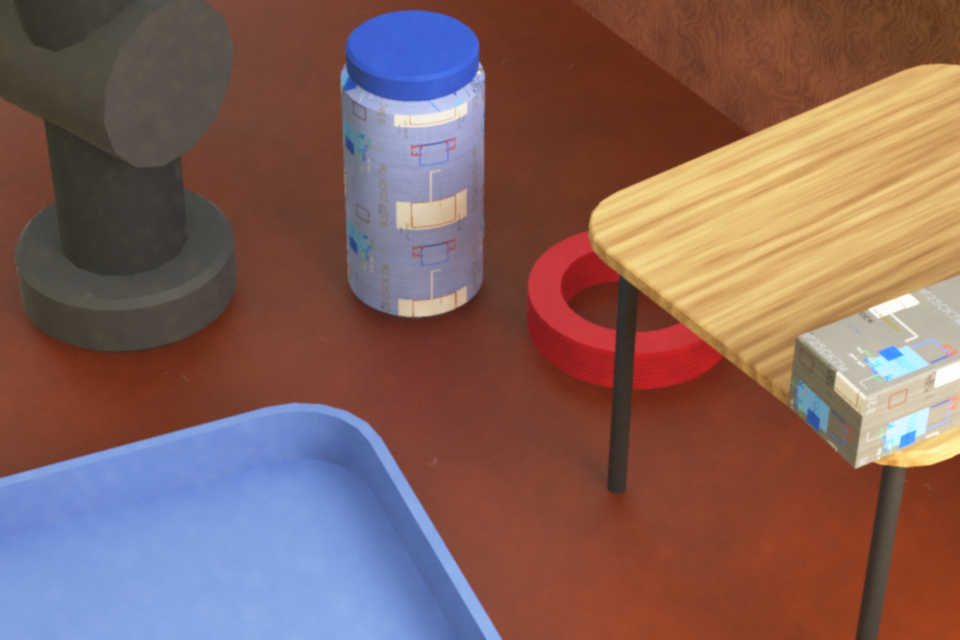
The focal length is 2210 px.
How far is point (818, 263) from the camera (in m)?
0.96
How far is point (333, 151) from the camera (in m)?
1.31
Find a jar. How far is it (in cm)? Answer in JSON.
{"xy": [413, 163], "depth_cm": 111.9}
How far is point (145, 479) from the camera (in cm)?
106.5
